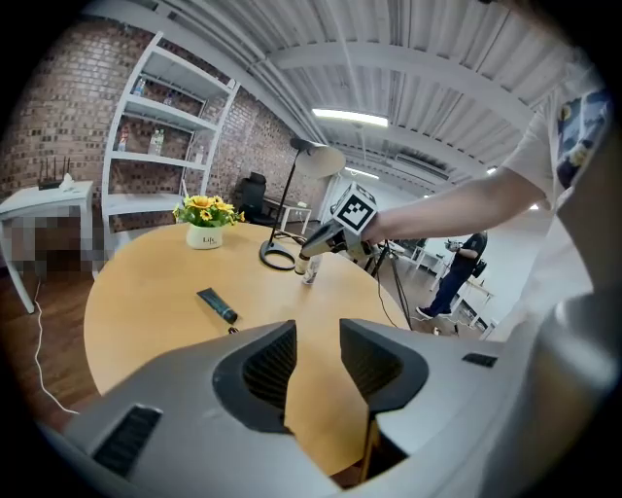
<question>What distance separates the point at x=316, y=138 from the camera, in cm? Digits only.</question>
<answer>324.3</answer>
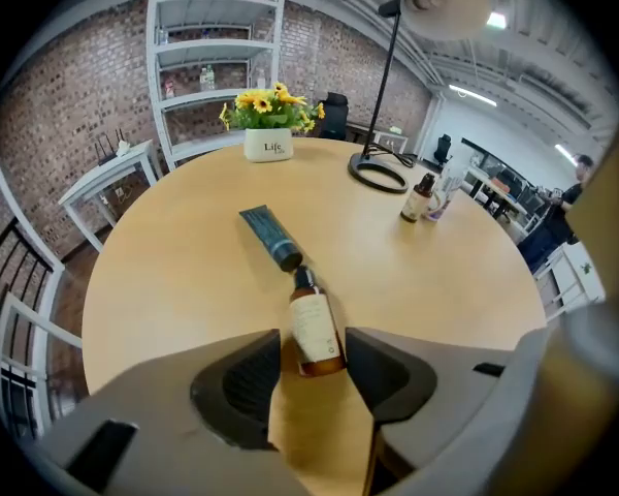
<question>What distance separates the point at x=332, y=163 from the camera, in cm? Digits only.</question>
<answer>37.6</answer>
